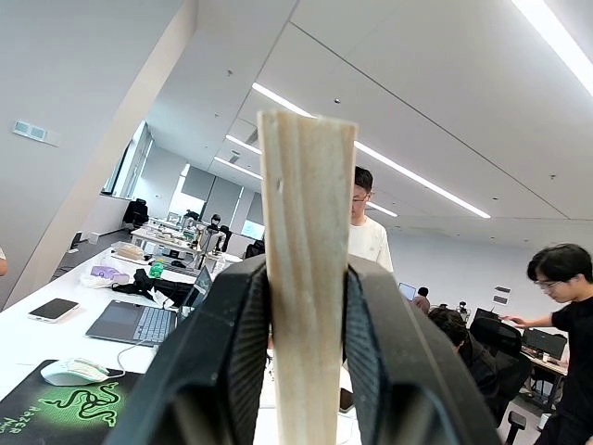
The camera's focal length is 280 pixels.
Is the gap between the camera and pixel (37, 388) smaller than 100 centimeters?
yep

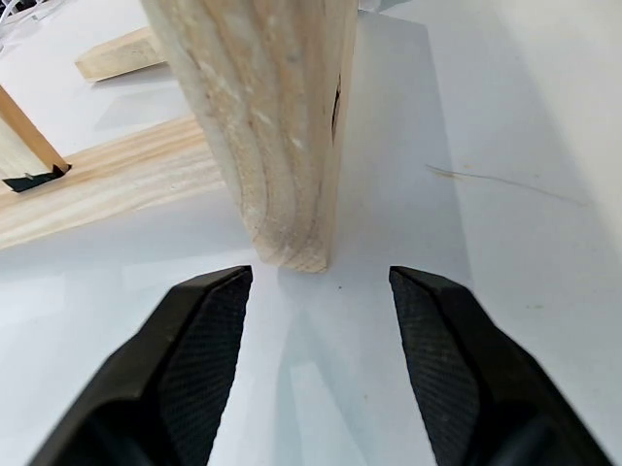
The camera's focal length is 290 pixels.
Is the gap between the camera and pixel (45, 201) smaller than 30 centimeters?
yep

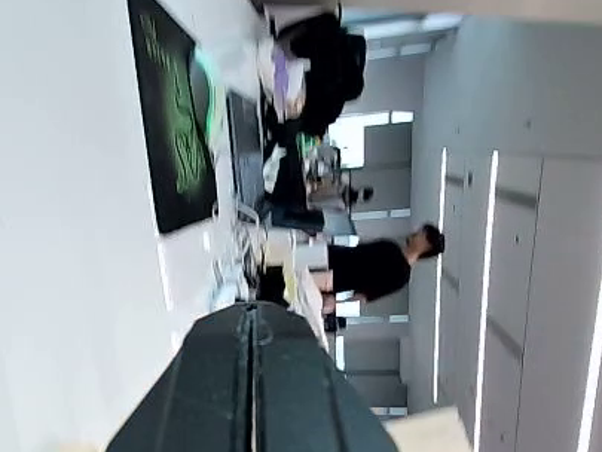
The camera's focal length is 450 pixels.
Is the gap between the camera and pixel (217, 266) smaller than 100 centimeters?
yep

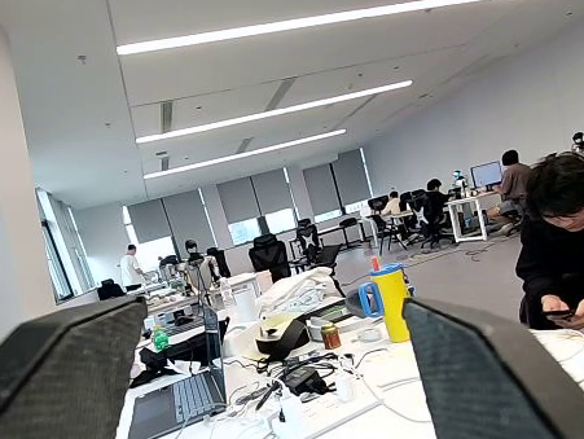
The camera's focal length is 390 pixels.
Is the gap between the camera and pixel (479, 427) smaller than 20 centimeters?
yep

